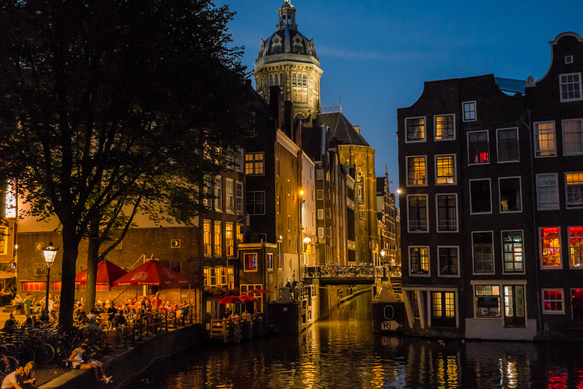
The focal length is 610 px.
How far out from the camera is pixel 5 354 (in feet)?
70.3

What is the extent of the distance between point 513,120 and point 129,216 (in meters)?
28.3

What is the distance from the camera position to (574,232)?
132 feet

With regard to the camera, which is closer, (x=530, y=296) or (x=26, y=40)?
(x=26, y=40)

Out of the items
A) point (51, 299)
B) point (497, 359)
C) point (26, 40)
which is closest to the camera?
point (26, 40)

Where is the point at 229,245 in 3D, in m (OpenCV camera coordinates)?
(-5.15, 4.23, 50.03)

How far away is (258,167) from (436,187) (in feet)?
61.0

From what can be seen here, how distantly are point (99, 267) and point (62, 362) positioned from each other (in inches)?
667

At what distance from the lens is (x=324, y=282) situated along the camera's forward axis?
62594mm

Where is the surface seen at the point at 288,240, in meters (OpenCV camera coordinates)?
(-0.28, 4.59, 61.22)

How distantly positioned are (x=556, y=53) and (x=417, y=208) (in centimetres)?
1420

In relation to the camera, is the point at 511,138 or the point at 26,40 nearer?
the point at 26,40

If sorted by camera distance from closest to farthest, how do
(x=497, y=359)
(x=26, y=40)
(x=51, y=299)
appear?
(x=26, y=40)
(x=497, y=359)
(x=51, y=299)

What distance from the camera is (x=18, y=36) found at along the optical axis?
24828mm

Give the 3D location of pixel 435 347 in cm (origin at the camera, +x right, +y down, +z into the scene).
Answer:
(917, 979, 3875)

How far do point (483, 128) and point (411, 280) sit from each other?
1192cm

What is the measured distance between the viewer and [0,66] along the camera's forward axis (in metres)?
25.2

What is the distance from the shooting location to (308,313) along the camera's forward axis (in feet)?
186

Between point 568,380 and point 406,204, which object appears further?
point 406,204

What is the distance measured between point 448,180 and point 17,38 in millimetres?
29679

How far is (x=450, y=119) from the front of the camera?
4369 cm

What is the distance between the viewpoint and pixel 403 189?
44281 mm

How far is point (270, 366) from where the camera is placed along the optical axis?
3312 cm
